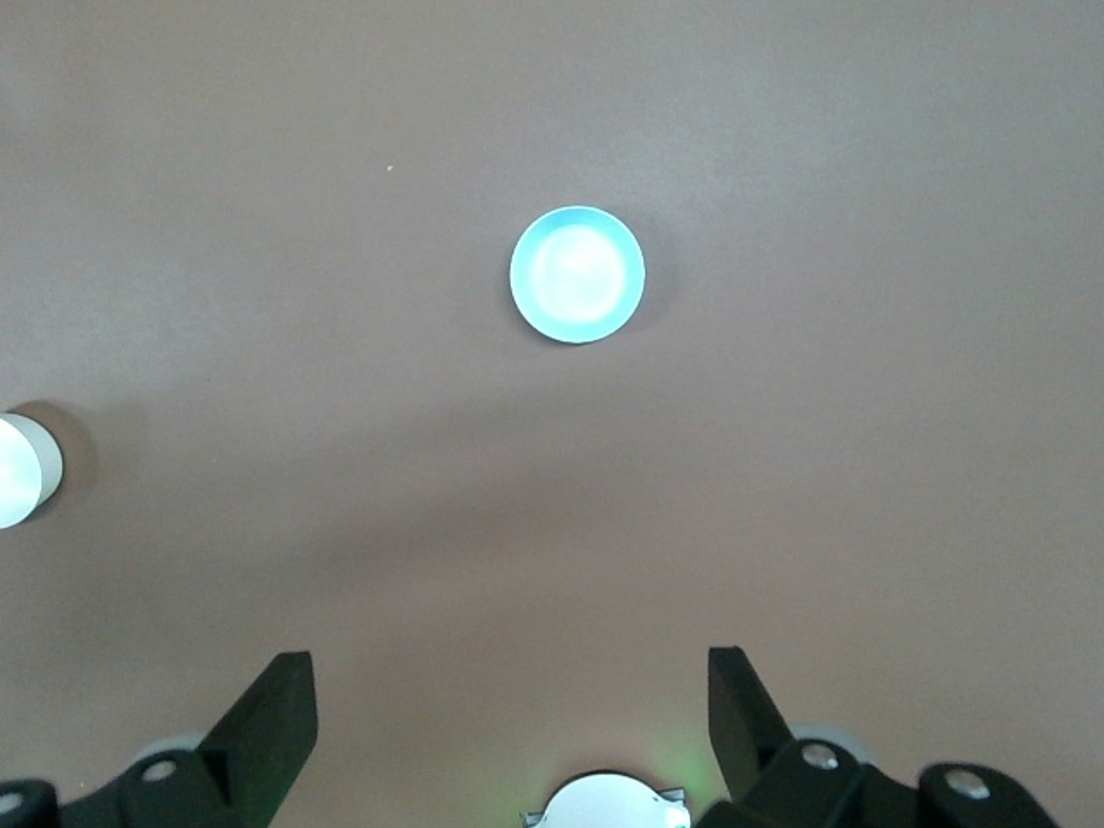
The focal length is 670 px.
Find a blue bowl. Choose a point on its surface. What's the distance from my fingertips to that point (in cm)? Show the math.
Where the fingertips would meet: pixel (512, 659), depth ≈ 16.4 cm
Blue bowl: pixel (577, 266), depth ≈ 62.6 cm
Forward = object depth - fingertip depth = 62.6 - 16.4 = 46.2 cm
Right of the fingertips ≈ 3.0 cm
Down from the fingertips ≈ -20.0 cm
Total distance = √(forward² + right² + down²) = √(46.2² + 3.0² + (-20.0)²) = 50.4 cm
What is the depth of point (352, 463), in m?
0.68
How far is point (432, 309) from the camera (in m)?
0.65
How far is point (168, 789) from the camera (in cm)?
9.9
